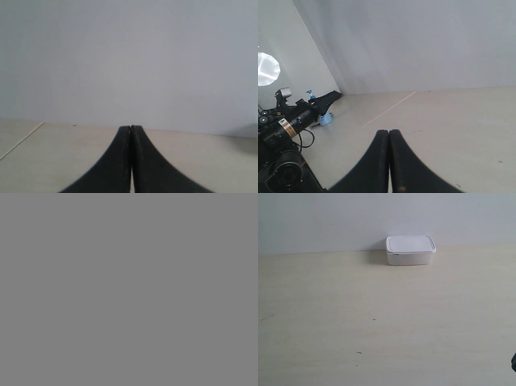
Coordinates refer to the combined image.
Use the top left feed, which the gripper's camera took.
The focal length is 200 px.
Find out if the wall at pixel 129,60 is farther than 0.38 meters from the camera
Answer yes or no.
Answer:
Yes.
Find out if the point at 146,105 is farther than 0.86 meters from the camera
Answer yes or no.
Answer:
No.
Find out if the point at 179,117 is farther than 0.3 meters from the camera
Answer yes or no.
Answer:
Yes.
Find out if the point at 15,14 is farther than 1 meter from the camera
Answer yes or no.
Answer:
No.
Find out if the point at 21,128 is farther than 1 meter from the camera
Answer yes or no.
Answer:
No.
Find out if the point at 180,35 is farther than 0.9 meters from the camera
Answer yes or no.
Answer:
No.
